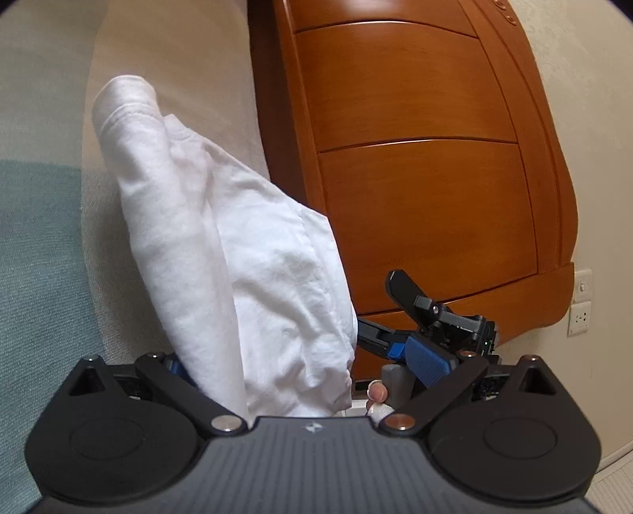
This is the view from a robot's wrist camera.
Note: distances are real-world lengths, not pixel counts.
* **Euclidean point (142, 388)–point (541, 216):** 0.673 metres.
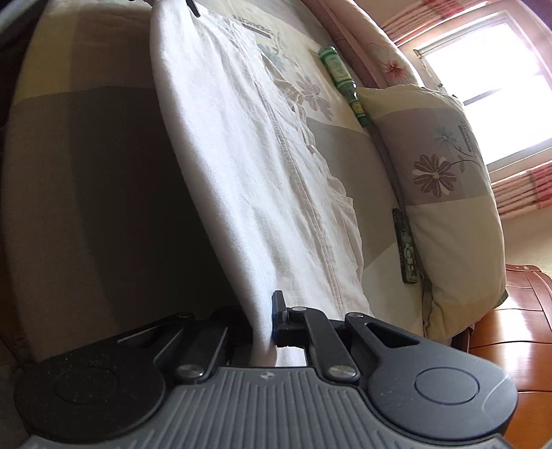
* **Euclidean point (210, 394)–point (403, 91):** 0.736 metres.
